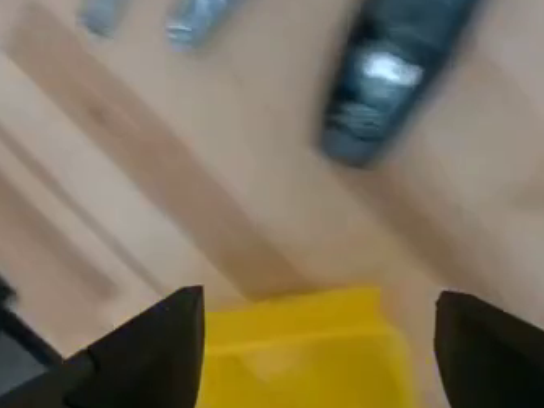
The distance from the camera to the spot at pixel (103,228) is 30.5 centimetres.
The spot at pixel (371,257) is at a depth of 27.5 centimetres.
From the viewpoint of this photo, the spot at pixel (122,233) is 30.3 centimetres away.
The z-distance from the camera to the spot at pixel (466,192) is 25.1 centimetres.
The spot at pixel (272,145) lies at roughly 26.4 centimetres from the camera.
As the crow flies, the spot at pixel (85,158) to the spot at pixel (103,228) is 4.2 centimetres.
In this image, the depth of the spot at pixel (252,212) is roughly 28.0 centimetres.
